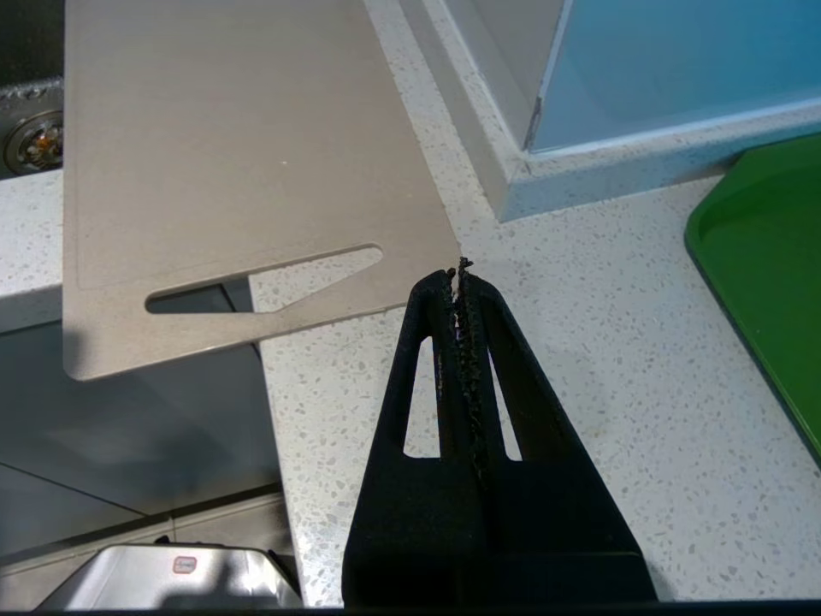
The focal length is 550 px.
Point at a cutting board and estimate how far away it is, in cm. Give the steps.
Position in the image: (228, 153)
Edges: (63, 190), (437, 190)
Apparent size = 437 − 63 = 374 px
Actual size ≈ 26.3 cm
Distance = focal length × actual size / apparent size = 550 × 26.3 / 374 = 38.7 cm
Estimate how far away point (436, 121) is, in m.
0.414
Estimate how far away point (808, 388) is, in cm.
32.1
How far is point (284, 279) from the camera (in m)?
0.359
